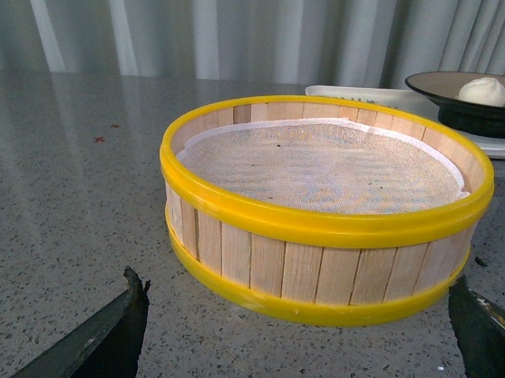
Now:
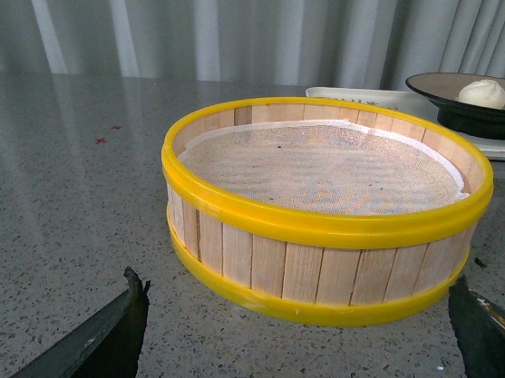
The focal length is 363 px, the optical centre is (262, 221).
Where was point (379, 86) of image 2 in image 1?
[379, 85]
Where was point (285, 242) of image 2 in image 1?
[284, 241]
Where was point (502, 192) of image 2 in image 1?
[503, 191]
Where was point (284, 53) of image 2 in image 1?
[283, 51]
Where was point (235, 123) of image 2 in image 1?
[234, 122]
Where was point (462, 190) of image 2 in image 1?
[463, 189]
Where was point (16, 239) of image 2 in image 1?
[14, 239]
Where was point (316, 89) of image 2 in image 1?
[316, 87]
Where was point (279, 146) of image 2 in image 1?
[278, 145]
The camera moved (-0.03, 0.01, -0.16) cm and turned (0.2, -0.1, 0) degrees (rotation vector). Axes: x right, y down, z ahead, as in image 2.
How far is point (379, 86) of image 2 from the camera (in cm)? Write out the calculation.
Match in image 1: (379, 85)
Lens distortion: small
Corrected for the turn = (379, 85) rotated by (-0.2, 0.1, 0) degrees = (380, 86)
Parallax in x = 380 − 379 = 1 px, too small to triangulate
Depth by eye ≈ 72.3 cm
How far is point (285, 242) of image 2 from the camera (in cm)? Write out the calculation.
Match in image 1: (284, 241)
Lens distortion: small
Corrected for the turn = (284, 241) rotated by (-0.2, 0.1, 0) degrees = (285, 242)
Parallax in x = 285 − 285 = 0 px, too small to triangulate
Depth by eye ≈ 17.1 cm
